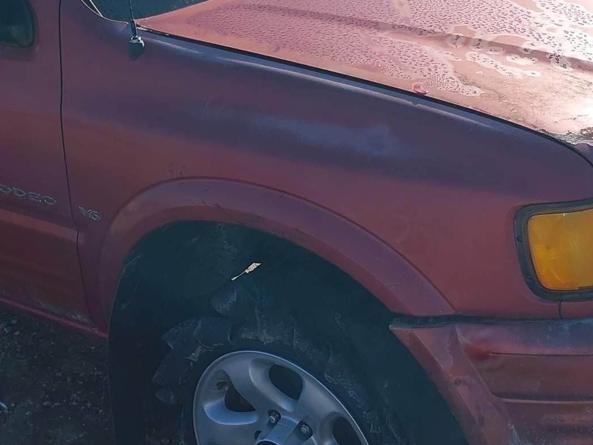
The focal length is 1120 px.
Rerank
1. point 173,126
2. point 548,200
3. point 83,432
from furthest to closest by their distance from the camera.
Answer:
1. point 83,432
2. point 173,126
3. point 548,200

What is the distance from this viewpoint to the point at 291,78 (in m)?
2.44

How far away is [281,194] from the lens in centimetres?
241

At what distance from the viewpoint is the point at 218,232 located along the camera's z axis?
2724 mm

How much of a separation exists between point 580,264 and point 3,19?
1516 mm

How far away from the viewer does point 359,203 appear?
2.32 meters

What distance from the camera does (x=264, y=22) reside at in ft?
8.91

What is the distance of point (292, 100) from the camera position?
2.41 metres

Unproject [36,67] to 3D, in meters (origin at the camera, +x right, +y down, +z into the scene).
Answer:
(-0.66, -0.40, 2.79)

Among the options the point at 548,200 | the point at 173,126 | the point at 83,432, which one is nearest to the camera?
the point at 548,200

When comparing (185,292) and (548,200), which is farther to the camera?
(185,292)

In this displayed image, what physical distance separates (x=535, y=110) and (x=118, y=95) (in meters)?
0.98

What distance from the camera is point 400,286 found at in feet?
7.56

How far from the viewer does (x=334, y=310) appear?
254 centimetres

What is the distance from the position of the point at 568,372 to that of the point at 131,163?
1092 mm

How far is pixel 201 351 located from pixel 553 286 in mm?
886

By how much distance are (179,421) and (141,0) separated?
3.60 ft

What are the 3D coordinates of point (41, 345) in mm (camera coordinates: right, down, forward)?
(-914, 440, 3976)

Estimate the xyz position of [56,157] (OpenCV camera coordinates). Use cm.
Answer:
(-62, -17, 282)

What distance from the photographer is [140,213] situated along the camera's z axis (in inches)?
105

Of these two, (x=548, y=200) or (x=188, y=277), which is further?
(x=188, y=277)

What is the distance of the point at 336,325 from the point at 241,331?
0.78 ft
